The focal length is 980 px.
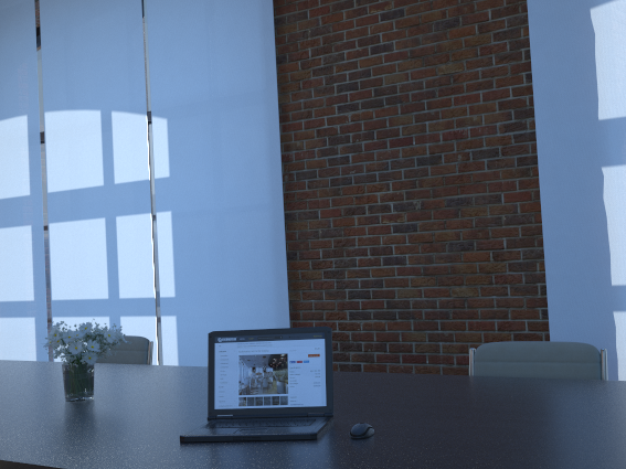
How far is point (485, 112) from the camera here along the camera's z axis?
561 cm

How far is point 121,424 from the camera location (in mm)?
3123

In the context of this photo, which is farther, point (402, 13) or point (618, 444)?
point (402, 13)

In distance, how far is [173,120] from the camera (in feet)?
23.2

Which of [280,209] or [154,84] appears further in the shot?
[154,84]

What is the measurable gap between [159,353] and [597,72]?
4378 millimetres

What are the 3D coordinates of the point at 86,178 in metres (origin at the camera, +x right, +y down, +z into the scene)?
(-1.77, -0.44, 7.67)

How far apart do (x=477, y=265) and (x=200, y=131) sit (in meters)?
2.33

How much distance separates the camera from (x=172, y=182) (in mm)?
7078

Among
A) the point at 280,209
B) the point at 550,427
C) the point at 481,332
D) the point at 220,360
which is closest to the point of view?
the point at 550,427

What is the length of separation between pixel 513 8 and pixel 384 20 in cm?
88

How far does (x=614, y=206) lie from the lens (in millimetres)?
5072

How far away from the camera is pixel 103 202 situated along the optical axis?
24.8 ft

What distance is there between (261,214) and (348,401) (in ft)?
11.0

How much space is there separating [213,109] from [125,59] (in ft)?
3.35

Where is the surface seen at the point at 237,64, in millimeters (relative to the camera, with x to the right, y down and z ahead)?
(-514, -1166, 6676)

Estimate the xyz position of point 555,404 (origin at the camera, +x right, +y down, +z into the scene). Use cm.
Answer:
(75, 52, 302)

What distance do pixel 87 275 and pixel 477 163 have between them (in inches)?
136

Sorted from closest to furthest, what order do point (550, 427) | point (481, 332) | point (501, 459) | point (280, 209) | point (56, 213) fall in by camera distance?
point (501, 459) → point (550, 427) → point (481, 332) → point (280, 209) → point (56, 213)

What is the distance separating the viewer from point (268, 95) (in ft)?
21.4

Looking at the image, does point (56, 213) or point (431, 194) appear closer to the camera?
point (431, 194)

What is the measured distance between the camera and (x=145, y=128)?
725 cm

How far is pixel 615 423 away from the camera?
2.66 m
